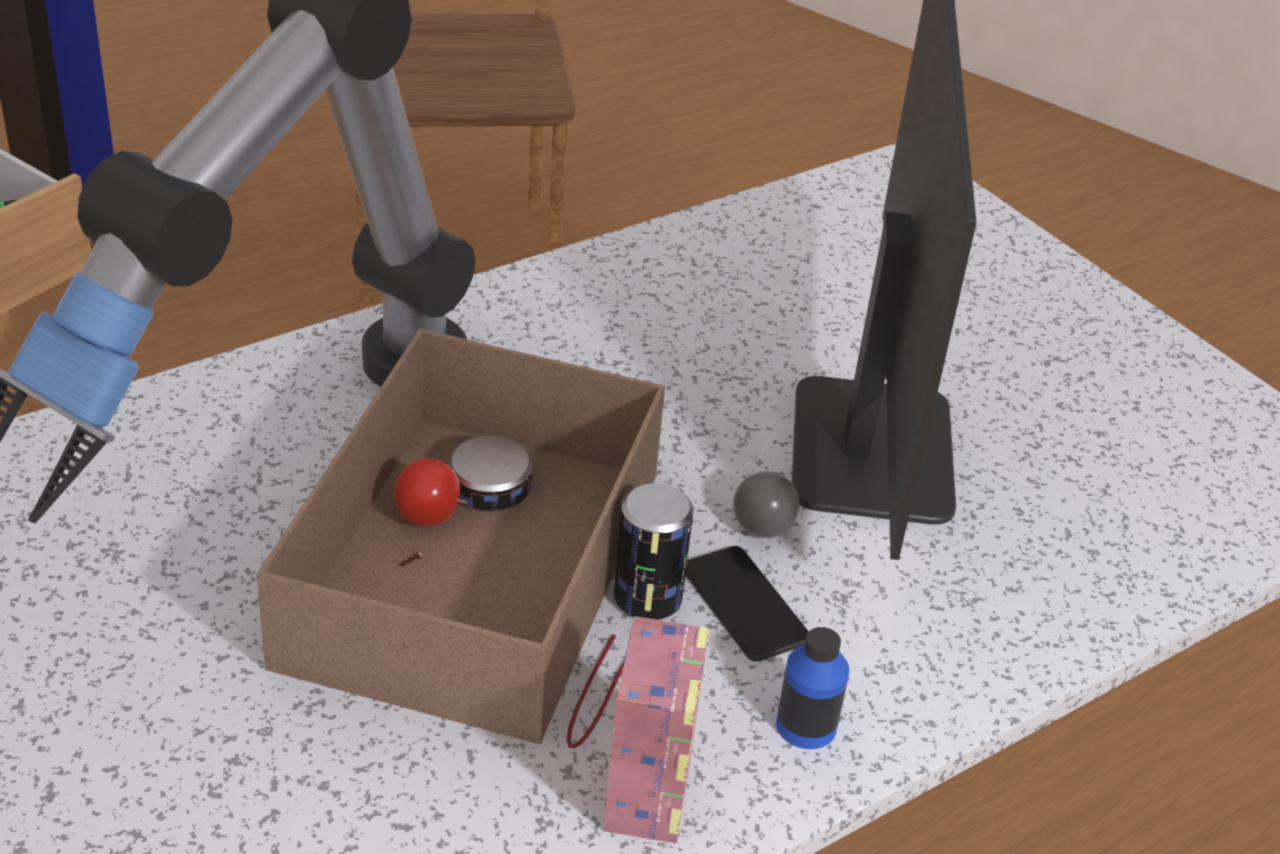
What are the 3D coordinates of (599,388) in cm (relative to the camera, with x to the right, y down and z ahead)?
(-4.1, -3.9, 176.4)

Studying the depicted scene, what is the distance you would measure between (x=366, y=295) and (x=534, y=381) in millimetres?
1839

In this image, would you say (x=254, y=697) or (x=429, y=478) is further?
(x=429, y=478)

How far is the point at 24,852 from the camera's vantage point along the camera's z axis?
1.409 m

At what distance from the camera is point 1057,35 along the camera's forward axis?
4388 mm

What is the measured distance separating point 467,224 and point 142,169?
2386 mm

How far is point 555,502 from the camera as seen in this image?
5.821 feet

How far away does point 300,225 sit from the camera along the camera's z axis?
380.7 centimetres

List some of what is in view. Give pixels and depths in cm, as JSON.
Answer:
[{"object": "box", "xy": [654, 729], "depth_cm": 137.7}, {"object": "monitor", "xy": [902, 318], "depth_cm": 170.8}]

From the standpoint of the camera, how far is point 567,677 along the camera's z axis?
5.208ft

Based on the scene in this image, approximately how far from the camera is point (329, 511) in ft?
5.353

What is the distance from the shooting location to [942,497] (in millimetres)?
1813

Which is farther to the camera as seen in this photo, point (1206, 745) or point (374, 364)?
point (1206, 745)

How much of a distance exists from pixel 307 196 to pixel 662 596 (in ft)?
8.130

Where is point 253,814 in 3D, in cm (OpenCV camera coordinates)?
(-32.0, 32.1, 145.4)

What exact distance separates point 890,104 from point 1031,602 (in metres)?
2.890

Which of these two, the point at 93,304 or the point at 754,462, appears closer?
the point at 93,304

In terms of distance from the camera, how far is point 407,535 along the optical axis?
172.1 cm
